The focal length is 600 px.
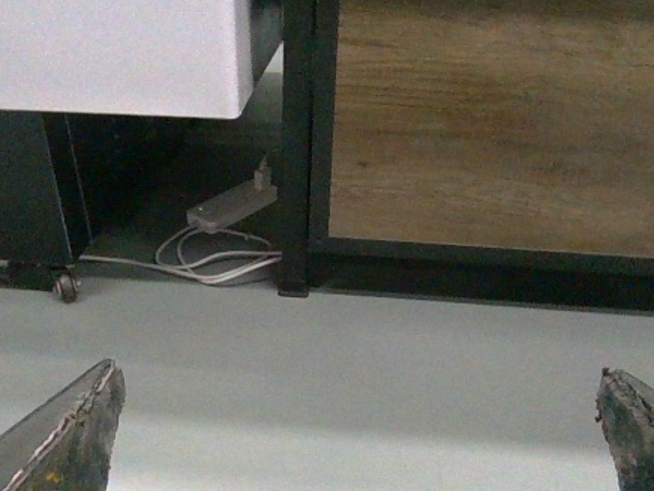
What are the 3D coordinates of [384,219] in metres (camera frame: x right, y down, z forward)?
(0.092, -0.040, 0.963)

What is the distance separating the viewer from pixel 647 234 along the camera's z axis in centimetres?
94.5

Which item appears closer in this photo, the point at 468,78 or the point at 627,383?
the point at 627,383

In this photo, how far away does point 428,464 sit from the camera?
0.75 metres

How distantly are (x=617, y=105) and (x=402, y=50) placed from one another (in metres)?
0.31

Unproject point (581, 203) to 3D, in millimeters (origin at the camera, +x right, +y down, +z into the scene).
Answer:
(388, -64, 925)

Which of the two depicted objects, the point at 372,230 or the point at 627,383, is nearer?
the point at 627,383

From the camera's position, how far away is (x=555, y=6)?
2.579ft

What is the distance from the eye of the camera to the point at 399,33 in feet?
2.68

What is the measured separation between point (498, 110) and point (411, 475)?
511mm

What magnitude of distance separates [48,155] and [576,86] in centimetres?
77.8

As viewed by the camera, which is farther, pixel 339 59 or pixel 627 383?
pixel 339 59

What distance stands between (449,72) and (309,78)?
195 mm

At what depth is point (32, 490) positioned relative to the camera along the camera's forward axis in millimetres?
71

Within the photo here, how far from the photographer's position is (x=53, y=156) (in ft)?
2.99

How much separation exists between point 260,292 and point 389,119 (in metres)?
0.38

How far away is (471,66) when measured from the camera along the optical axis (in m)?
0.83

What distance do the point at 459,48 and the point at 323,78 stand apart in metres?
0.19

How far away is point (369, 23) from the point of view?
2.668 feet

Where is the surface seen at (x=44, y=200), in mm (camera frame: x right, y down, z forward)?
(-454, -72, 944)

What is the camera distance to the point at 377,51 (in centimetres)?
83.2
